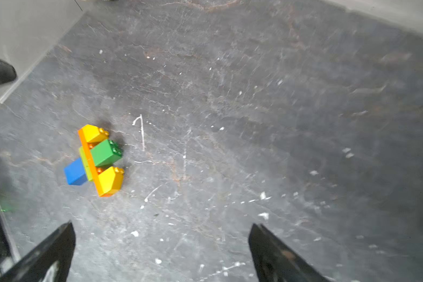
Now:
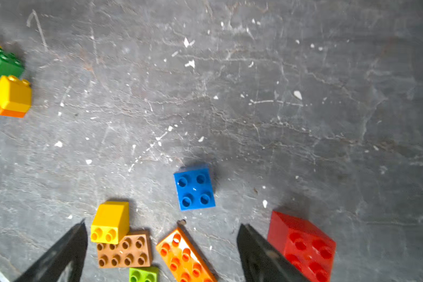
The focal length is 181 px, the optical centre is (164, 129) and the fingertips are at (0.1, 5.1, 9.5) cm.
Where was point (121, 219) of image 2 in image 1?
out of view
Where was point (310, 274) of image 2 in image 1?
out of view
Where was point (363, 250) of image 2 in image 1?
out of view
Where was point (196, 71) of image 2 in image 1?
[268, 224]
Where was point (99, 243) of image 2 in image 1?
out of view
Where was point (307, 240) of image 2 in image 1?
out of view
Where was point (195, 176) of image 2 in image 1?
out of view
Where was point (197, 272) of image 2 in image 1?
out of view
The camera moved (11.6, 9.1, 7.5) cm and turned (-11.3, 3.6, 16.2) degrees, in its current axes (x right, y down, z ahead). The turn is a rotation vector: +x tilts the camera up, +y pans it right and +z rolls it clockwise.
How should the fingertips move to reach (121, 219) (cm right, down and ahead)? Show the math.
In image 1: out of view, so can't triangulate
Estimated depth ≈ 19.8 cm
Right of the camera ≈ -4.7 cm
Down from the camera ≈ 9.2 cm
From the fingertips = (right, down, depth) - fingertips = (-4.7, 9.2, 19.8) - (0.1, 5.1, 9.5) = (-4.8, 4.1, 10.3) cm
Between the fingers? no
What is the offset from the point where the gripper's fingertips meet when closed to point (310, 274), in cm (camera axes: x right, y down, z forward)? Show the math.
In image 1: out of view, so can't triangulate
Estimated depth ≈ 13.6 cm
Right of the camera ≈ 11.0 cm
Down from the camera ≈ 10.1 cm
From the fingertips = (right, down, depth) - fingertips = (11.0, 10.1, 13.6) - (0.1, 5.1, 9.5) = (10.9, 5.0, 4.1) cm
Between the fingers? no
